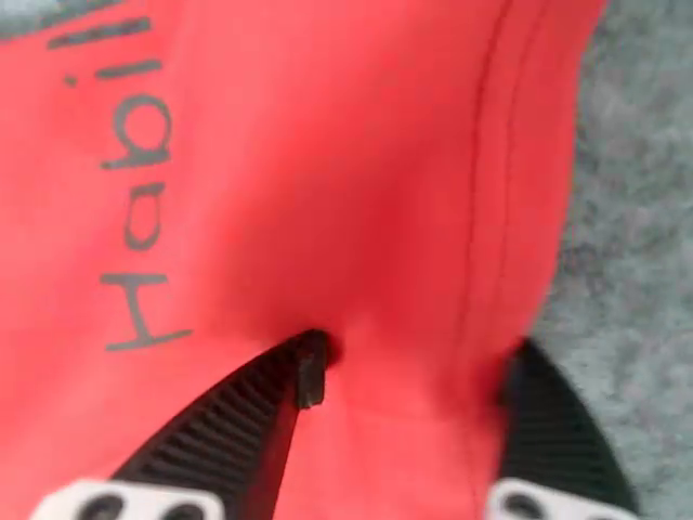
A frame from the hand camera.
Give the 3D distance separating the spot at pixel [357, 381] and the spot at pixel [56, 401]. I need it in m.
It comes to 0.078 m.
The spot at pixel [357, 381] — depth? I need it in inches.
I'd estimate 4.8 in.
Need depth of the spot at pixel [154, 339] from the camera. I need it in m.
Around 0.120 m.
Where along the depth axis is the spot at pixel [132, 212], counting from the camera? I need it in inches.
Approximately 4.1 in.
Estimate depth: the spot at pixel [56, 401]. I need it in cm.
Approximately 12.7 cm.
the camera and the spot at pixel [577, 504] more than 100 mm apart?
nope
